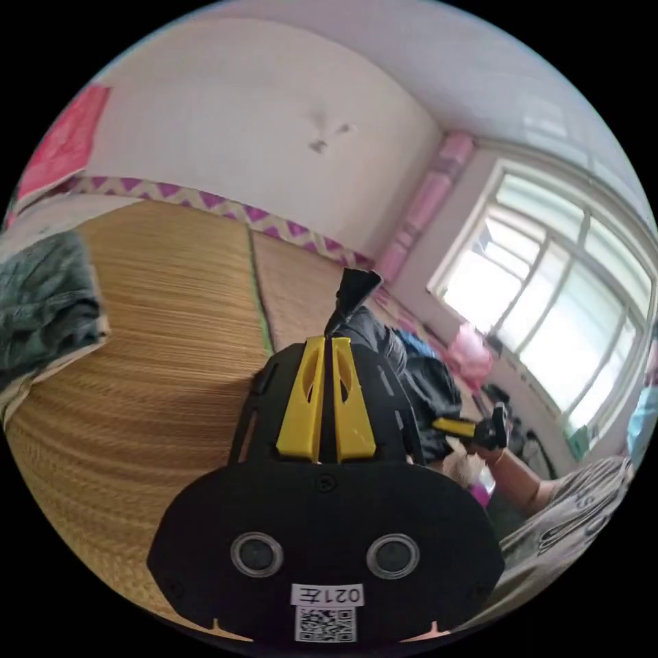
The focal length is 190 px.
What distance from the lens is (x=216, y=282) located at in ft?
2.553

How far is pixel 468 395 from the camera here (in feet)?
4.418

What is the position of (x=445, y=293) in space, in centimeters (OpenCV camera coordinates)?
(166.7, -60.5, 249.7)

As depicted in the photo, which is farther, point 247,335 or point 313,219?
point 313,219

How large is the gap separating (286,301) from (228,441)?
78.5cm

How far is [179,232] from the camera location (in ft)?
3.293

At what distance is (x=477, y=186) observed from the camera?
1860 mm

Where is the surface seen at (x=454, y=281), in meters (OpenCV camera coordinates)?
(1.816, -0.797, 2.467)

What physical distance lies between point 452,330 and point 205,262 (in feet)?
8.915

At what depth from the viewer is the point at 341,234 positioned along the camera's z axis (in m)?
2.762

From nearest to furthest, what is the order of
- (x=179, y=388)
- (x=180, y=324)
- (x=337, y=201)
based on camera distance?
1. (x=179, y=388)
2. (x=180, y=324)
3. (x=337, y=201)

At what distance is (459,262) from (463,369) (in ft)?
5.497

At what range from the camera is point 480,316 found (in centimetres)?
216.3

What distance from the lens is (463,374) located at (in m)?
1.633

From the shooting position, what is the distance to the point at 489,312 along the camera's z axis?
2071mm

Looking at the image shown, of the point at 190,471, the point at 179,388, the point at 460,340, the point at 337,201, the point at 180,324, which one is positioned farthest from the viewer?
the point at 337,201

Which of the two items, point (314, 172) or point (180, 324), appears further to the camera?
point (314, 172)

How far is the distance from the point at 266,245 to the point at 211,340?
5.170 feet

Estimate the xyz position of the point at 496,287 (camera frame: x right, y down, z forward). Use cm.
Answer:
(223.3, -64.5, 200.2)

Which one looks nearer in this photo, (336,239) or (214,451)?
(214,451)

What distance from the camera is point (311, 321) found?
96.5 centimetres

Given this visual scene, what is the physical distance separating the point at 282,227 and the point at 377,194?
1536 mm

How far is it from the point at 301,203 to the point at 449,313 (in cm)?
249.3
